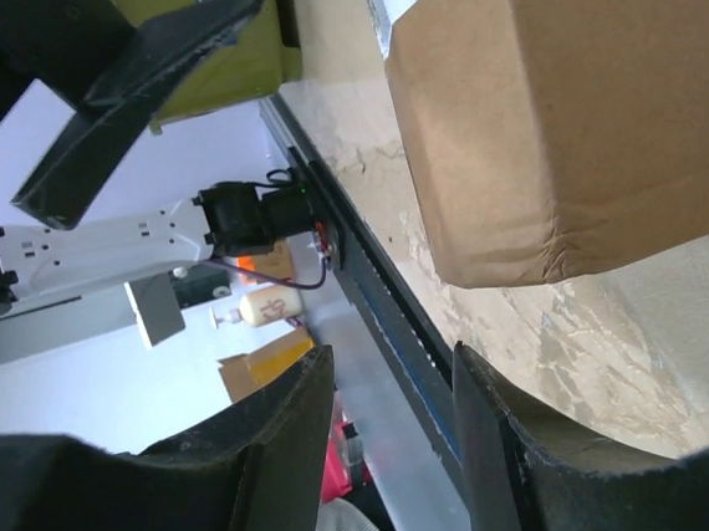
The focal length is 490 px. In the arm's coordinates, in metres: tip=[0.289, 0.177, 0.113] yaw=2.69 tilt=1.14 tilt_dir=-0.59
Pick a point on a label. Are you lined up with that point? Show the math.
Label: pixel (383, 10)
Where the gripper would land if it went straight down: (647, 261)
Offset right in the picture ≈ -0.052 m
Offset up in the picture ≈ 0.080 m
Picture right, in the arm's axes = (cos(yaw), sin(yaw)) = (cos(2.69), sin(2.69)) = (-0.900, 0.436)
Picture up, in the arm's axes = (-sin(yaw), cos(yaw)) = (-0.436, -0.900)
Move = offset right * picture right + offset up * picture up = -0.052 * (-0.900, 0.436) + 0.080 * (-0.436, -0.900) = (0.012, -0.095) m
New position = tip + move = (0.289, 0.177) + (0.012, -0.095) = (0.301, 0.082) m
Distance to move = sqrt(0.012^2 + (-0.095)^2) = 0.096 m
Lined up (within 0.02 m)? 0.096 >= 0.02, so no
